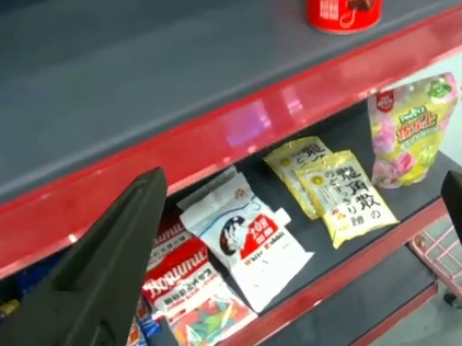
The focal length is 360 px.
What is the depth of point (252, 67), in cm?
27.2
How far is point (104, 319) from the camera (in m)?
0.081
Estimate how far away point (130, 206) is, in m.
0.104
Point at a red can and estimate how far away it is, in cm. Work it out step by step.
Position in the image: (342, 14)
Edge pixels: (308, 14), (380, 14)
Size in pixels = 380 - 308 = 72 px
Actual size ≈ 5.9 cm
Depth = focal length × actual size / size in pixels = 360 × 5.9 / 72 = 29.5 cm
